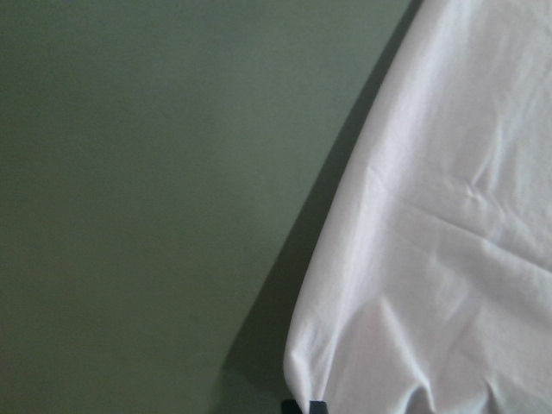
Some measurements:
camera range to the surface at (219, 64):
19.6 cm
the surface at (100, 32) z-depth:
19.4 cm
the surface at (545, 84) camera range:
20.7 cm
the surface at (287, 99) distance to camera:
19.7 cm
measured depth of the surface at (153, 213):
18.7 cm
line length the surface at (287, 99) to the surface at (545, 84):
13.5 cm
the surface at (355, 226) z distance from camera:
18.9 cm
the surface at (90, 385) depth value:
17.8 cm
